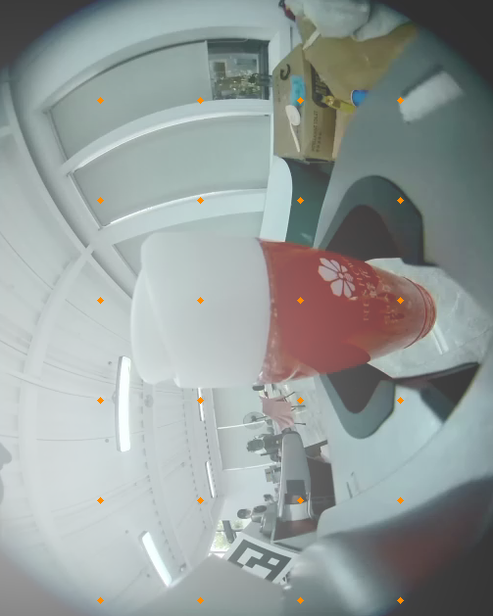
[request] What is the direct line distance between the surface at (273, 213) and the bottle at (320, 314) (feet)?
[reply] 5.6ft
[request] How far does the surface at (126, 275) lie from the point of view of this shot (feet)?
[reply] 5.7ft
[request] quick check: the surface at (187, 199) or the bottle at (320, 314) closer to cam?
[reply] the bottle at (320, 314)
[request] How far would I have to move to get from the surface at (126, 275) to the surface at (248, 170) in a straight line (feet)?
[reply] 6.7ft
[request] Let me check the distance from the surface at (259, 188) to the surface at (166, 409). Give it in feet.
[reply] 13.4ft
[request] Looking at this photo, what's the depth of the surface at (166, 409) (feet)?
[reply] 8.3ft
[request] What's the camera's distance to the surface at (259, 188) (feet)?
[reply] 4.4ft
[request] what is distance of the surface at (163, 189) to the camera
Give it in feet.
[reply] 3.8ft
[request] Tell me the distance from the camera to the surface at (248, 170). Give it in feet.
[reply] 3.9ft
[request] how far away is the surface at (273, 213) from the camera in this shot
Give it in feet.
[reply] 4.6ft
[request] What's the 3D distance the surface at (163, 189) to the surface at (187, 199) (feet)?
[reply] 0.9ft
